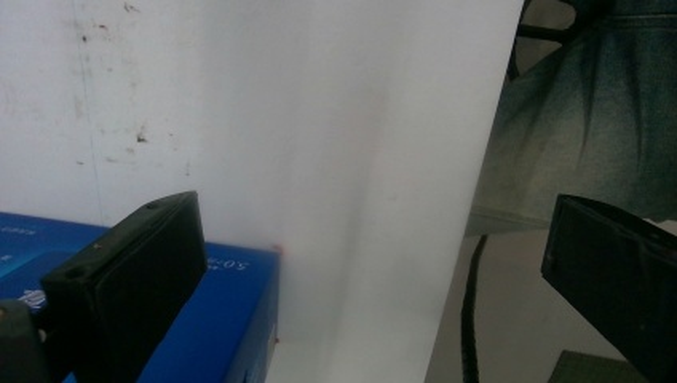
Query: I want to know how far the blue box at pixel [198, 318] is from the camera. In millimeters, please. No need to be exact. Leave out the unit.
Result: 207
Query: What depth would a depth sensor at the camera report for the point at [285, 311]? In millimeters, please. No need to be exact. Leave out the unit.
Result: 306
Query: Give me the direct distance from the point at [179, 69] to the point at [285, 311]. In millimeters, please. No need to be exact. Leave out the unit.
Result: 213
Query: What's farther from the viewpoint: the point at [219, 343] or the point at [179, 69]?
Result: point at [179, 69]
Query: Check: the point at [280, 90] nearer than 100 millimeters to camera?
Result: No.
